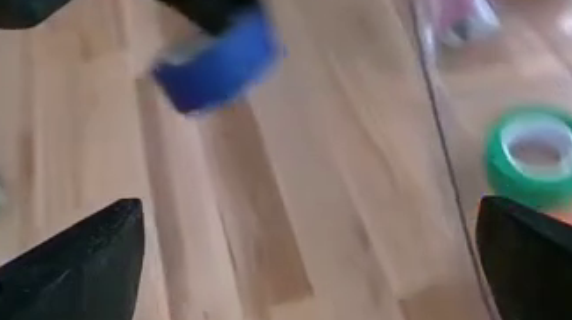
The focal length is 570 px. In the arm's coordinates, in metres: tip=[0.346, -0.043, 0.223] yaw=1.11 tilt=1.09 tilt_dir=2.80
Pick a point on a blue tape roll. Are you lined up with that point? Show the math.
Blue tape roll: at (206, 71)
Spot straight below the gripper: below the picture
Gap right in the picture ≈ -0.058 m
Gap up in the picture ≈ 0.132 m
Picture right, in the arm's axes = (cos(yaw), sin(yaw)) = (cos(1.11), sin(1.11)) = (0.445, 0.896)
Picture up, in the arm's axes = (-sin(yaw), cos(yaw)) = (-0.896, 0.445)
Move = gap right × picture right + gap up × picture up = -0.058 × (0.445, 0.896) + 0.132 × (-0.896, 0.445) = (-0.144, 0.007) m
Target = tip + move = (0.346, -0.043) + (-0.144, 0.007) = (0.202, -0.036) m
Length of the move = √((-0.144)² + 0.007²) = 0.144 m
Lined up (within 0.02 m)? 0.144 ≥ 0.02, so no
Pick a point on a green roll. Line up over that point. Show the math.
Green roll: at (542, 129)
Spot straight below the gripper: below the picture
Gap right in the picture ≈ 0.118 m
Gap up in the picture ≈ 0.171 m
Picture right, in the arm's axes = (cos(yaw), sin(yaw)) = (cos(1.11), sin(1.11)) = (0.445, 0.896)
Picture up, in the arm's axes = (-sin(yaw), cos(yaw)) = (-0.896, 0.445)
Move = gap right × picture right + gap up × picture up = 0.118 × (0.445, 0.896) + 0.171 × (-0.896, 0.445) = (-0.101, 0.182) m
Target = tip + move = (0.346, -0.043) + (-0.101, 0.182) = (0.245, 0.139) m
Length of the move = √((-0.101)² + 0.182²) = 0.208 m
Lined up to begin with (within 0.02 m)? 0.208 ≥ 0.02, so no
